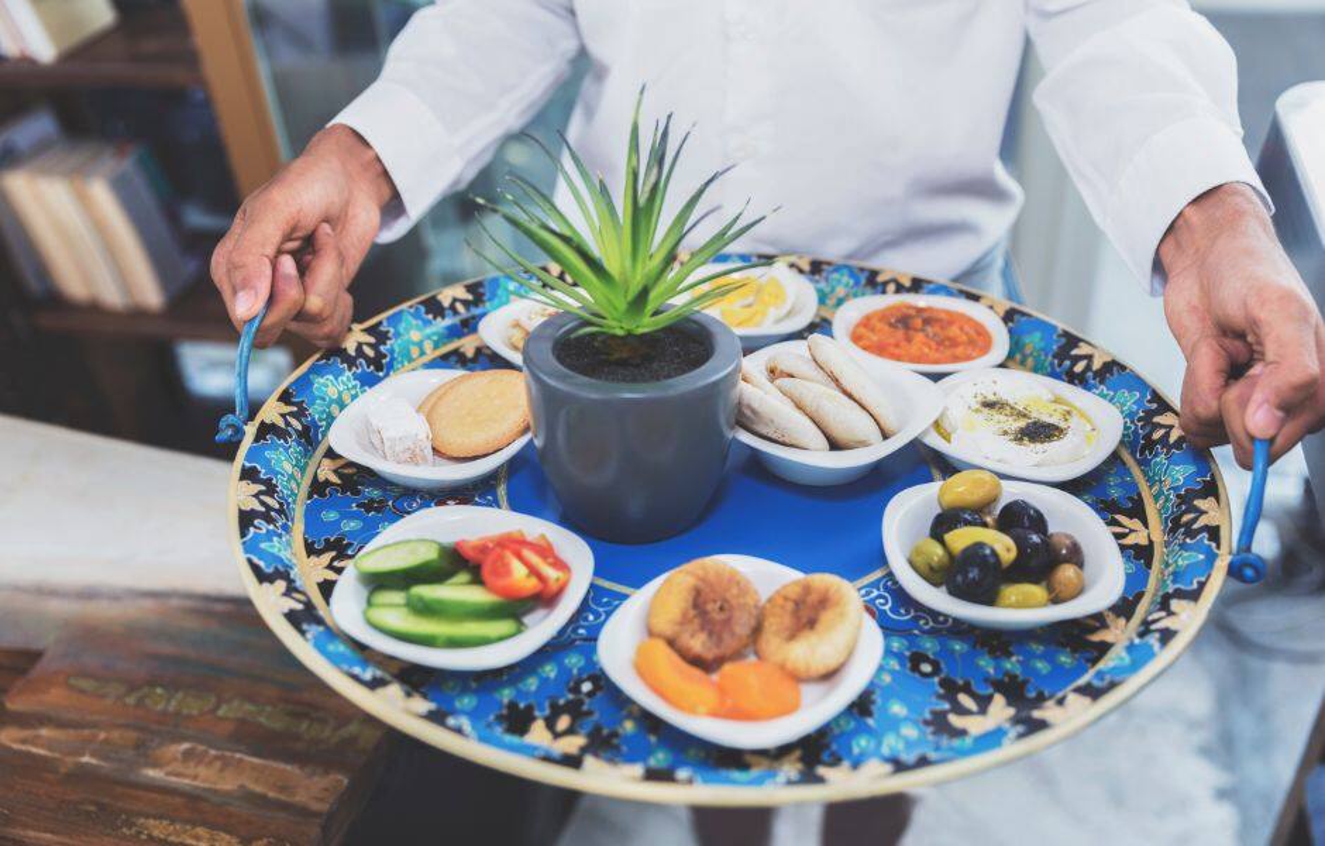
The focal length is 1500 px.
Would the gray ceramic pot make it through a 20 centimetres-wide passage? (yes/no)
Yes
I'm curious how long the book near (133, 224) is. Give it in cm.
20.1 centimetres
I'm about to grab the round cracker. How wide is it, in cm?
6.8 centimetres
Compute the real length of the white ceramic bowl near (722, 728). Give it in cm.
14.0 centimetres
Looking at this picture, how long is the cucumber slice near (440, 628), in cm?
8.3 centimetres
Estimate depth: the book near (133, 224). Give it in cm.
178.0 centimetres
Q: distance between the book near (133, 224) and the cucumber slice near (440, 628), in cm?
116.8 centimetres
